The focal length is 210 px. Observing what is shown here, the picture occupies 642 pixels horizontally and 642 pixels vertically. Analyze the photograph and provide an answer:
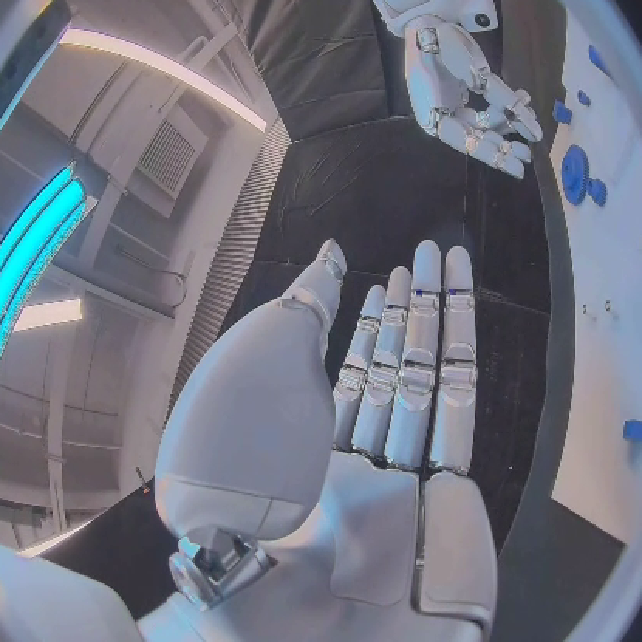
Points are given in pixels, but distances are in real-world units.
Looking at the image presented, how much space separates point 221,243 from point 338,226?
3.278 feet

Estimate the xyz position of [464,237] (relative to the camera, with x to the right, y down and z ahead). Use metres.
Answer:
(0.538, -0.251, 0.658)

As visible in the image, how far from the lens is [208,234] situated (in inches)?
60.97

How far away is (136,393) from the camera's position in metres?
1.348

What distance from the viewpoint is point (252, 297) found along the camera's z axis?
3.601 feet

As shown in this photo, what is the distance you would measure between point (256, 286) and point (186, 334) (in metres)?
0.761

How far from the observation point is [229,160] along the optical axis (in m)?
1.646

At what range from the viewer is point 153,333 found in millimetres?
1456

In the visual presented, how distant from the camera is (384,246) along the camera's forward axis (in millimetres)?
808

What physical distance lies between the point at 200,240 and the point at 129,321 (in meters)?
0.849

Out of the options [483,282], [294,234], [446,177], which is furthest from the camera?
[294,234]

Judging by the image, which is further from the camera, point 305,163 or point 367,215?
point 305,163

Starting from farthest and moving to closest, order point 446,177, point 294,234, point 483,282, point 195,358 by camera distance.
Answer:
point 195,358 → point 294,234 → point 446,177 → point 483,282

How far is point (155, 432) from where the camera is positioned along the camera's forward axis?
1.291 meters

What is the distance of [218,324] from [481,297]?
1.353 m

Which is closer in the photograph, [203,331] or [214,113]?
[203,331]

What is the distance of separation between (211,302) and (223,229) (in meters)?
0.560

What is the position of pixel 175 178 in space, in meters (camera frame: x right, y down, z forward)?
(-1.312, -1.063, 1.469)

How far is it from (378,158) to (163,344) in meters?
1.888

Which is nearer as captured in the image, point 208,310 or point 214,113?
point 208,310

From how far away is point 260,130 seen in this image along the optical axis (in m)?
1.723

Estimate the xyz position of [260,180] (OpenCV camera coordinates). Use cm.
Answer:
(-45.2, -87.0, 143.1)

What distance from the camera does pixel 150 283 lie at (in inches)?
58.86
